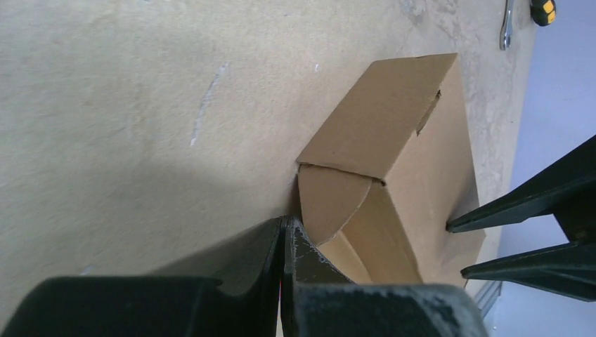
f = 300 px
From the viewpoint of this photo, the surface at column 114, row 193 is 3.8 inches away.
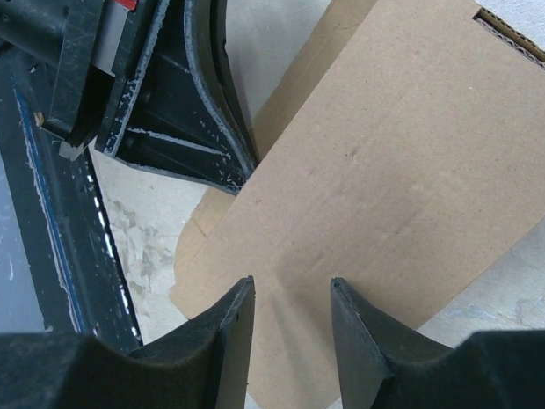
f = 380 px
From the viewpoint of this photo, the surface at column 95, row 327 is 12.6 inches away.
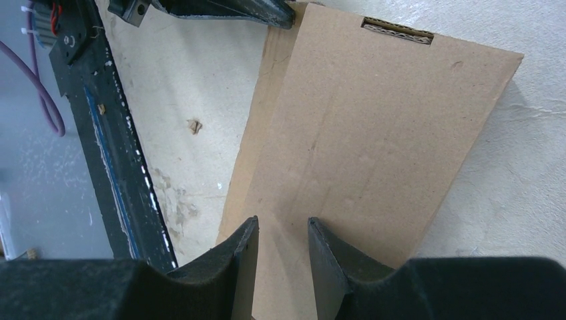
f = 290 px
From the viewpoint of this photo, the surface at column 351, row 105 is 5.1 inches away.
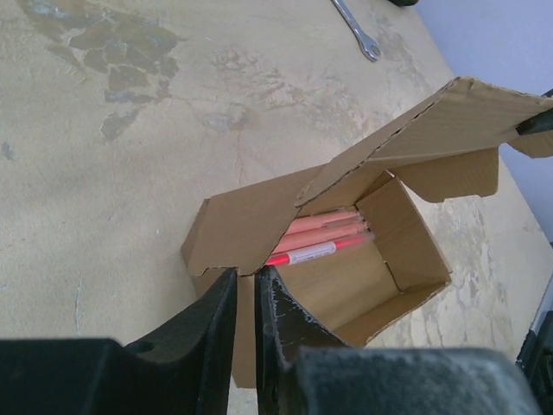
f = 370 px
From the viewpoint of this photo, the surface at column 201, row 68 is 11.8 inches away.
